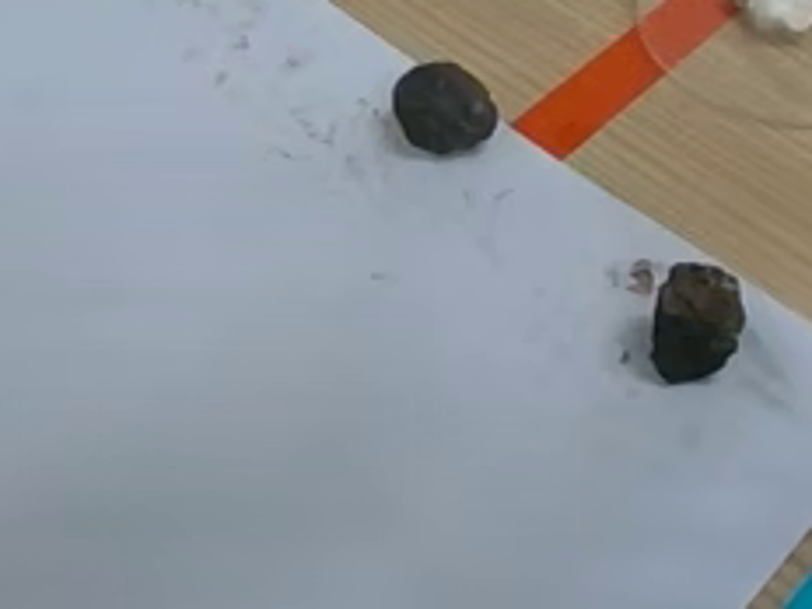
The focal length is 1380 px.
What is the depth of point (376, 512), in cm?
31.3
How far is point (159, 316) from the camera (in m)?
0.348
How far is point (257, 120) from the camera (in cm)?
39.5
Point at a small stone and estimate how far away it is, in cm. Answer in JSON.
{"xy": [701, 302], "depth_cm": 33.4}
